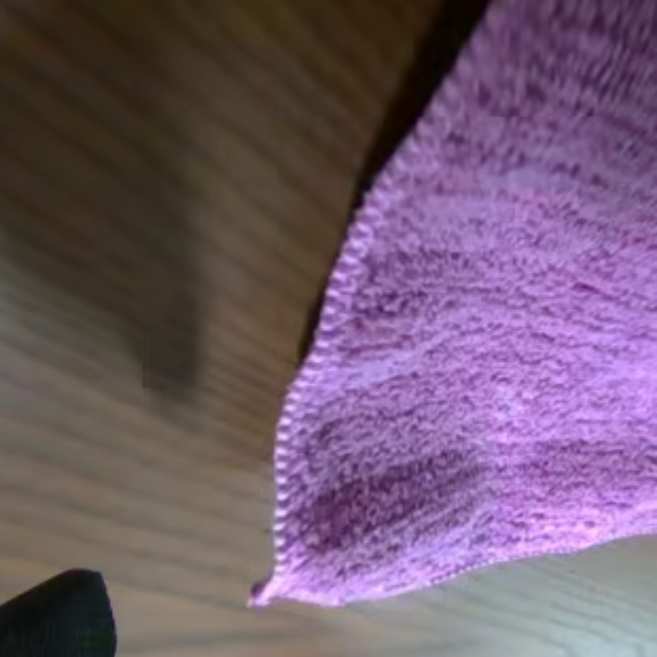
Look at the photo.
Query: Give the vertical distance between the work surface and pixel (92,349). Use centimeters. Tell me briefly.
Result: It's 0.0 cm up.
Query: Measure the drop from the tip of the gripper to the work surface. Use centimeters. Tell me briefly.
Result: I'd estimate 4.4 cm.
